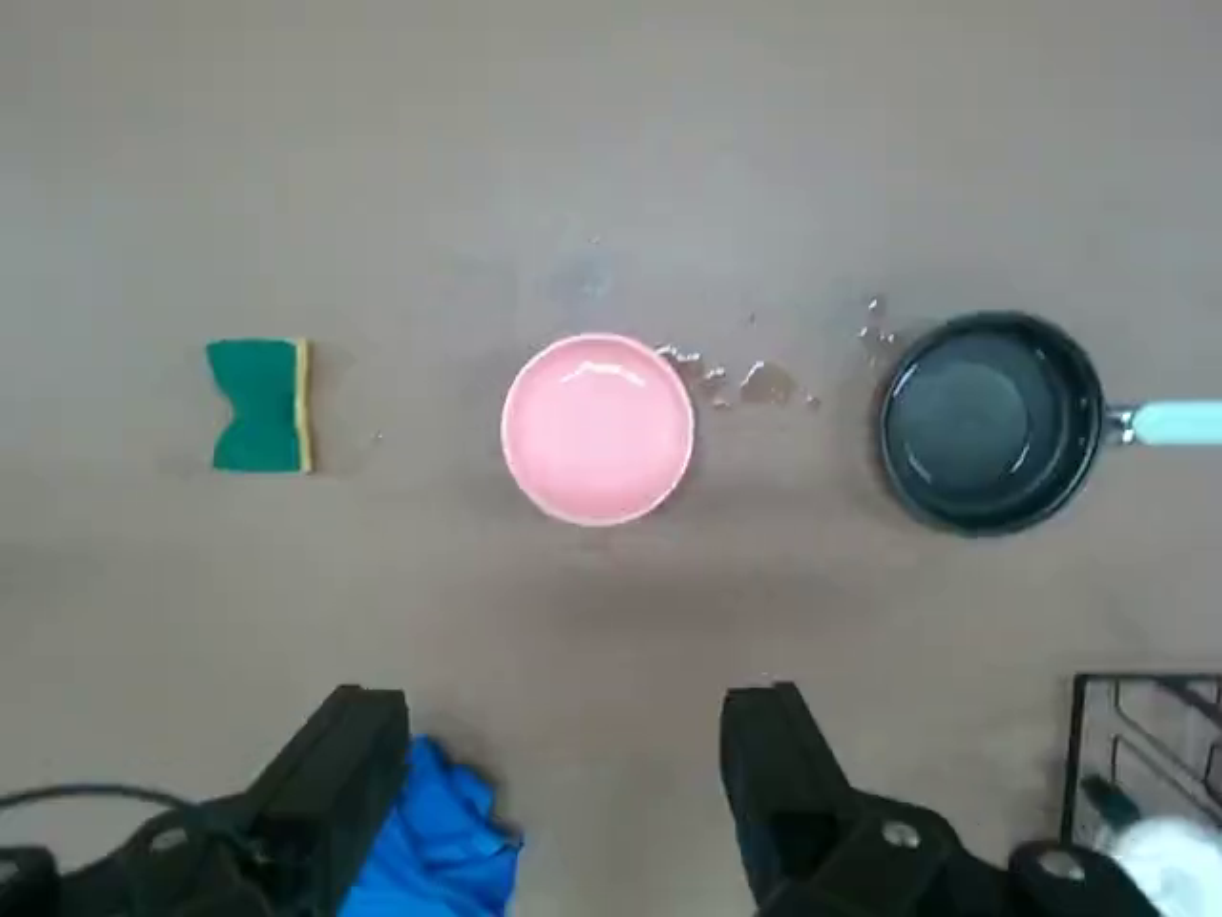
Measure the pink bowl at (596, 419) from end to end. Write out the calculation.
Actual span ≈ 13.8 cm
Edge pixels: (501, 430), (694, 430)
Span in the image = 694 − 501 = 193 px
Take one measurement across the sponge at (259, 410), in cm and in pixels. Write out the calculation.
Actual span ≈ 10.1 cm
Edge pixels: (257, 338), (261, 470)
Span in the image = √((261 − 257)² + (470 − 338)²) = 132 px
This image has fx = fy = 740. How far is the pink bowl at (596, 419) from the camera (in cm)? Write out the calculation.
Distance from the camera = focal length × actual span / span in the image = 740 × 13.8 / 193 = 52.9 cm
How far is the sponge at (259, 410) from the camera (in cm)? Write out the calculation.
Distance from the camera = focal length × actual span / span in the image = 740 × 10.1 / 132 = 56.6 cm
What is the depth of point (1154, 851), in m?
0.456
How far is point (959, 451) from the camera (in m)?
0.559
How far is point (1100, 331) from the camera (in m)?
0.543
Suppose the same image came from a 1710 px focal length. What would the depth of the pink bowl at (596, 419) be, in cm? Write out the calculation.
Distance from the camera = focal length × actual span / span in the image = 1710 × 13.8 / 193 = 122.3 cm
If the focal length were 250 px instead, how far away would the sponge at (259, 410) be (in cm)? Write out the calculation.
Distance from the camera = focal length × actual span / span in the image = 250 × 10.1 / 132 = 19.1 cm
